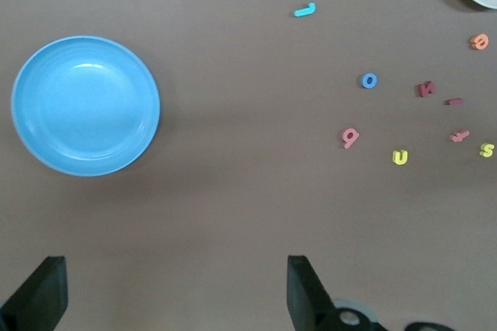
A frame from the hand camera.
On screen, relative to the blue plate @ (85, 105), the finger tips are lower.
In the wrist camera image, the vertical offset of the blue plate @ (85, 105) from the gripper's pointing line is 53 millimeters up.
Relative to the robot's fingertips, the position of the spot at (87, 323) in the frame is lower.
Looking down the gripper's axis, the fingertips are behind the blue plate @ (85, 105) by 374 millimeters.
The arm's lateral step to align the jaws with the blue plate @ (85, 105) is 156 millimeters left.
